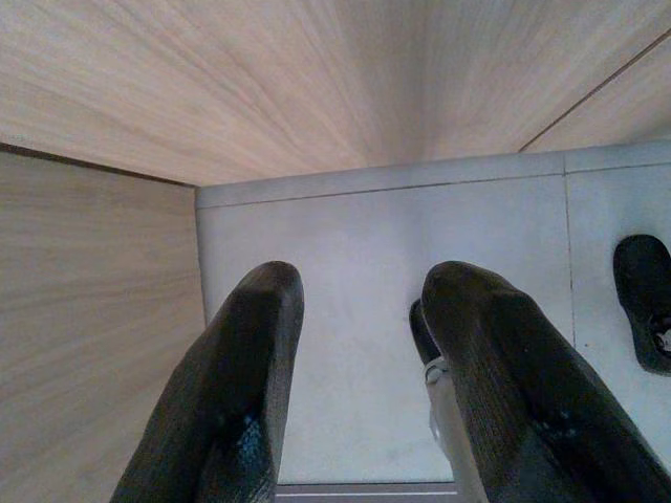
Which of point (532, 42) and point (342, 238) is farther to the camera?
point (342, 238)

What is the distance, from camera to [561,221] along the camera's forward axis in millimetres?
644

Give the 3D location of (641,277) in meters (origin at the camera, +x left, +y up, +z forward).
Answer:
(-0.433, -0.037, 0.610)

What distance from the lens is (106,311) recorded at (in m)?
0.491

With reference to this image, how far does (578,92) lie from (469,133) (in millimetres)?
141

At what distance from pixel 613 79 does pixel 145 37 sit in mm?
319

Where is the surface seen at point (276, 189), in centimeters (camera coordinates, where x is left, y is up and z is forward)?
(10.4, 10.3, 70.9)

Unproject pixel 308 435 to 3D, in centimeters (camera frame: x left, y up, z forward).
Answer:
(5.2, -31.6, 73.0)

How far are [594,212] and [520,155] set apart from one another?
0.139 metres

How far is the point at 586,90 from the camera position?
0.348m

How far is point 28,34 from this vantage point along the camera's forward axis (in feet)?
0.645

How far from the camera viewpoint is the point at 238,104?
0.314 metres

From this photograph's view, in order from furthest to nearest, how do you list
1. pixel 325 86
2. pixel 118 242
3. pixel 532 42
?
pixel 118 242 → pixel 325 86 → pixel 532 42

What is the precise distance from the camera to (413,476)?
27.83 inches

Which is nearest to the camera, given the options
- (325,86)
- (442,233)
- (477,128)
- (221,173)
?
(325,86)

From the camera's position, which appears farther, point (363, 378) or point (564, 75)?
point (363, 378)

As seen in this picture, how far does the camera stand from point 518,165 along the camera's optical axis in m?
0.647

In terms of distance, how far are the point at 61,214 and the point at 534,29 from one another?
0.447 m

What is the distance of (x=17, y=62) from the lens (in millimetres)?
223

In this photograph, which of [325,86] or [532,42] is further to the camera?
[325,86]

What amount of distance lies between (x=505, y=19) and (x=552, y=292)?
527 mm

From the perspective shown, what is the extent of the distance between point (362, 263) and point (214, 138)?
1.146ft

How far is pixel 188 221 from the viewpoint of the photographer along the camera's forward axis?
2.262 ft
